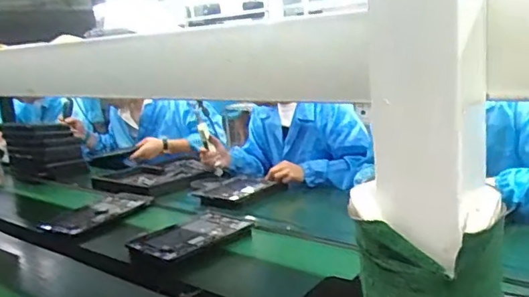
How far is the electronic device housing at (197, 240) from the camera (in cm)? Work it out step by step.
Endpoints: (131, 256), (241, 219)
Physical size ≈ 27.3 cm
Size in the image = √((241 - 131)² + (256 - 219)²) = 116 px
Focal length ≈ 530 px
Distance = focal length · physical size / size in the image = 530 · 27.3 / 116 = 124.7 cm
